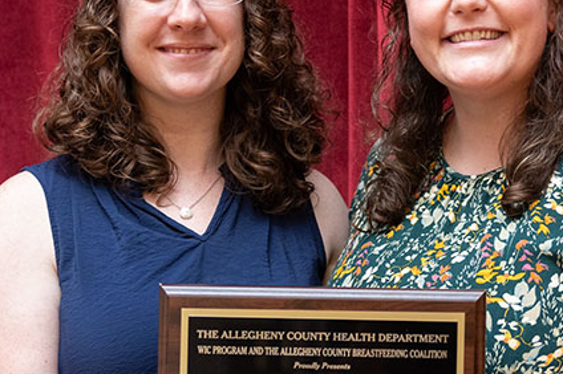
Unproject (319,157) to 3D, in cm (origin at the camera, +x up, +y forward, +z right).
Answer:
(5, 178, 6)

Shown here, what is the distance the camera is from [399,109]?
172cm

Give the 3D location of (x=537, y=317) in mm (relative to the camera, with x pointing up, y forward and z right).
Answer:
(-158, 1360, 309)

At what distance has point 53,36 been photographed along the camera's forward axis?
236 centimetres

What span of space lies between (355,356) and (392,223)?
34cm

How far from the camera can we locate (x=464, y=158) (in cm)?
160

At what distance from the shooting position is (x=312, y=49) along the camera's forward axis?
2.21 metres

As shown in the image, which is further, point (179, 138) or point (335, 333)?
point (179, 138)

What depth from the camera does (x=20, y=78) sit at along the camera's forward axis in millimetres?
2374

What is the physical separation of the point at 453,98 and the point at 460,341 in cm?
45

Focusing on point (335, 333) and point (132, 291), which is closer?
point (335, 333)

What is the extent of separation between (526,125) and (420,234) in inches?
8.1

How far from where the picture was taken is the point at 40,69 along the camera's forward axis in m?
2.37

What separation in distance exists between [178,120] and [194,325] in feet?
1.56

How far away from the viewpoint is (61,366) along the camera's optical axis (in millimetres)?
1544

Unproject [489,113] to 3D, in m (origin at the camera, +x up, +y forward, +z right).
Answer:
(0.10, 1.57, 0.29)

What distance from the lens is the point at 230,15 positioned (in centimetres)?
165

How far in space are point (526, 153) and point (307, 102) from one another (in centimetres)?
44

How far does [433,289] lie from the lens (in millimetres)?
1335

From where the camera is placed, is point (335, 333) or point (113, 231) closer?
point (335, 333)

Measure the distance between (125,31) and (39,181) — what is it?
0.24 metres
